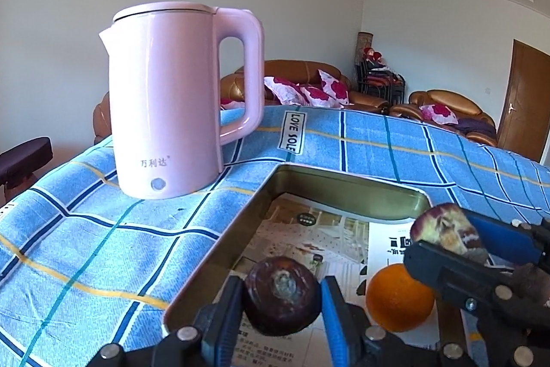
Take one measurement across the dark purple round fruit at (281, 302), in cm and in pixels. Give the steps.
Actual span ≈ 3.6 cm
Edge pixels: (274, 256), (287, 335)
Span in the image = √((287 − 274)² + (335 − 256)²) = 80 px
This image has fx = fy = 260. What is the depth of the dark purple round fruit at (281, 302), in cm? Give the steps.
Distance from the camera = focal length × actual span ÷ span in the image = 260 × 3.6 ÷ 80 = 11.7 cm
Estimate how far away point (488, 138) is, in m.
2.48
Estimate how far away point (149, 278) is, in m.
0.17
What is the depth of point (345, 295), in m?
0.18
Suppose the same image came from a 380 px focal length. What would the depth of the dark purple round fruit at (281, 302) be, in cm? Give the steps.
Distance from the camera = focal length × actual span ÷ span in the image = 380 × 3.6 ÷ 80 = 17.1 cm
